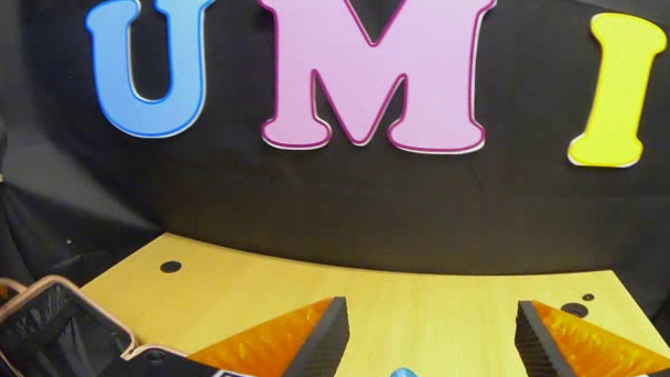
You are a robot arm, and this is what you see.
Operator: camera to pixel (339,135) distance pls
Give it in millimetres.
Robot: 556 mm.
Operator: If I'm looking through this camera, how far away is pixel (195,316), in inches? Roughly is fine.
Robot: 24 in.
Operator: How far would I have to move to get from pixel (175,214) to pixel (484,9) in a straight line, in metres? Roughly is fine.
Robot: 0.76 m.
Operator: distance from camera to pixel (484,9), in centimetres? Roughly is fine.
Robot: 41 cm.
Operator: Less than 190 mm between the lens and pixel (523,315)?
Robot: Yes.
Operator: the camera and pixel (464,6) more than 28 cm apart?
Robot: Yes.
